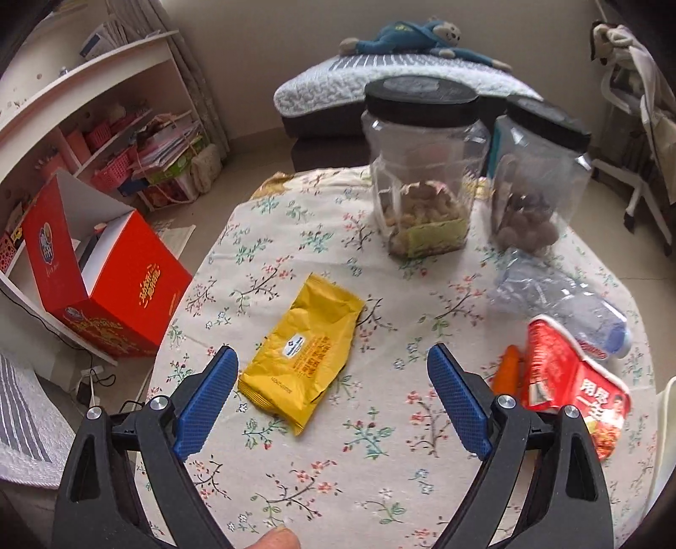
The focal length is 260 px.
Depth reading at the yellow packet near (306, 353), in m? 0.214 metres
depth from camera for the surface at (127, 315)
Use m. 0.420 metres
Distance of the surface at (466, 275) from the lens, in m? 0.235 metres
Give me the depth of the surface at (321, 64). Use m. 0.502 metres
